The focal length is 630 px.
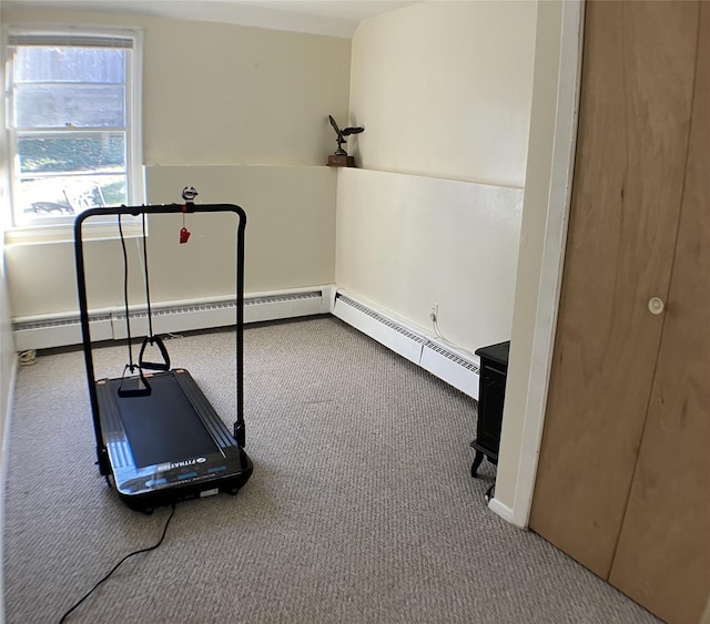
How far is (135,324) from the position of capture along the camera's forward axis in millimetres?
4059

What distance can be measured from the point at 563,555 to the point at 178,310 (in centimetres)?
292

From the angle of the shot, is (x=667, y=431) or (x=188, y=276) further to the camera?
(x=188, y=276)

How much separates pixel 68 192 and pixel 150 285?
0.77 meters

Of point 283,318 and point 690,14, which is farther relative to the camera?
point 283,318

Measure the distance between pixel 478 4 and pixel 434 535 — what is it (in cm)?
258

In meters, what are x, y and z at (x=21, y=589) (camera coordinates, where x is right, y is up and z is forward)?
(-1.05, -0.87, 1.97)

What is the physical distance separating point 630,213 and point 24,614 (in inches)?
84.6

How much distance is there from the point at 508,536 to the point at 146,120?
322cm

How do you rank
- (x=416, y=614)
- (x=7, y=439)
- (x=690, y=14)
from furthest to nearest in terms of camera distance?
(x=7, y=439) > (x=416, y=614) > (x=690, y=14)

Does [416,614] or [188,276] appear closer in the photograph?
[416,614]

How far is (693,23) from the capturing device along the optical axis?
1582 mm

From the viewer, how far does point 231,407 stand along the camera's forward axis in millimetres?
3223

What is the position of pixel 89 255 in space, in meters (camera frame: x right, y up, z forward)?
(-1.65, 0.35, 3.90)

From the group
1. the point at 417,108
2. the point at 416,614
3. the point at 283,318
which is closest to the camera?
the point at 416,614

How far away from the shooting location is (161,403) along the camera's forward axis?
120 inches

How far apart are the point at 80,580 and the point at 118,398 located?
118 centimetres

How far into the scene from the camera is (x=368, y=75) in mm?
4277

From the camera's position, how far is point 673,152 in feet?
5.52

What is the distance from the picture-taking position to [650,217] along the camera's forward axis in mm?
1771

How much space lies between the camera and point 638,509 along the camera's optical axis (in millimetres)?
1938

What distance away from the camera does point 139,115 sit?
12.9 ft

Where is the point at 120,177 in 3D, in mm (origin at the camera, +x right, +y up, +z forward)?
(-1532, 876, 4094)
